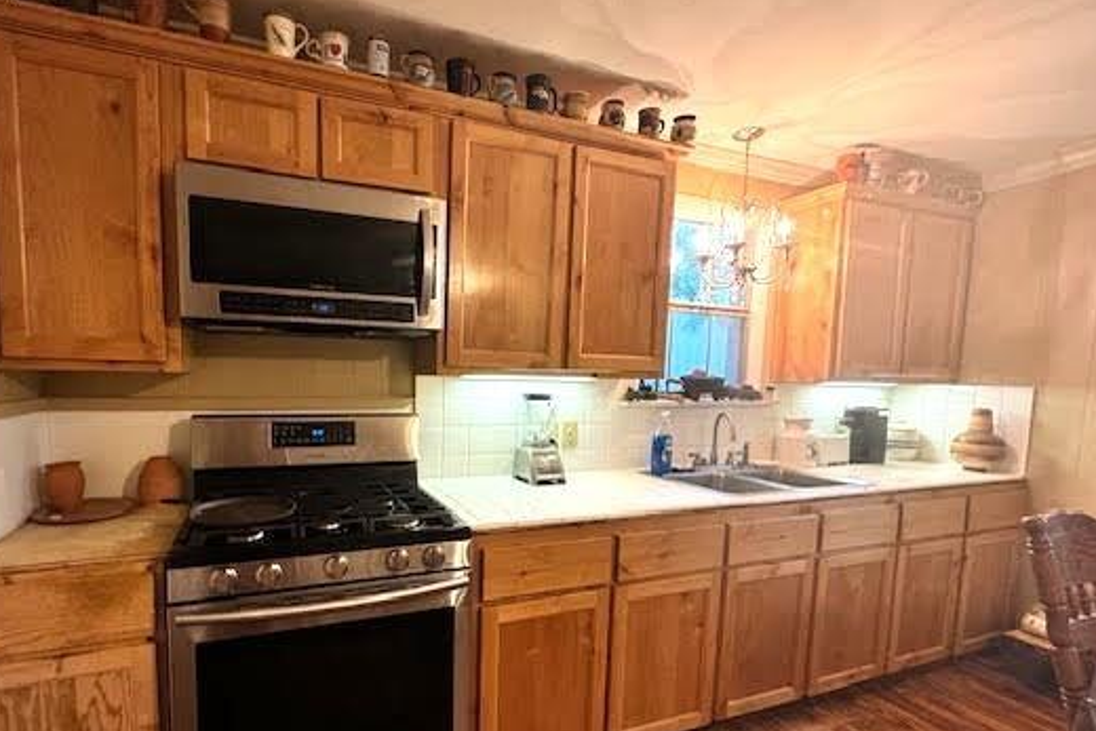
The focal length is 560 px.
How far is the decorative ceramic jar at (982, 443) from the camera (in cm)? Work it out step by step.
Edges: (978, 407), (978, 472)
Physical size ≈ 33.6 cm
Size in the image = 472 − 407 = 65 px
Depth = focal length × physical size ÷ size in the image = 560 × 33.6 ÷ 65 = 289.5 cm
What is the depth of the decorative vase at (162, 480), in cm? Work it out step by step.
Edges: (159, 455), (159, 503)
Physical size ≈ 15.9 cm
Size in the image = 503 − 455 = 48 px
Depth = focal length × physical size ÷ size in the image = 560 × 15.9 ÷ 48 = 185.5 cm
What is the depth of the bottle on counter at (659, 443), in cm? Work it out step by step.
Edges: (661, 412), (660, 476)
Physical size ≈ 29.2 cm
Size in the image = √((661 − 660)² + (476 − 412)²) = 64 px
Depth = focal length × physical size ÷ size in the image = 560 × 29.2 ÷ 64 = 255.5 cm
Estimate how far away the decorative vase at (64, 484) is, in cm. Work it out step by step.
Edges: (61, 460), (61, 515)
Physical size ≈ 16.2 cm
Size in the image = 515 − 460 = 55 px
Depth = focal length × physical size ÷ size in the image = 560 × 16.2 ÷ 55 = 164.9 cm
